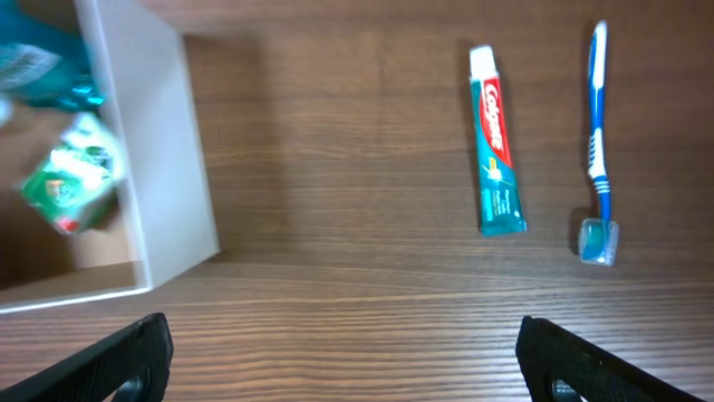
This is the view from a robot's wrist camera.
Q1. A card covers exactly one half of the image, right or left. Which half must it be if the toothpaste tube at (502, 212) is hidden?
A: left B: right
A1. B

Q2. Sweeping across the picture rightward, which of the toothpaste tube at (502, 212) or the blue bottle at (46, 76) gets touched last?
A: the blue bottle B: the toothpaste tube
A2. B

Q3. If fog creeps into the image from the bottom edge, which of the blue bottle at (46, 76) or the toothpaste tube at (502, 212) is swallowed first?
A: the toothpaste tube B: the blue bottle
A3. A

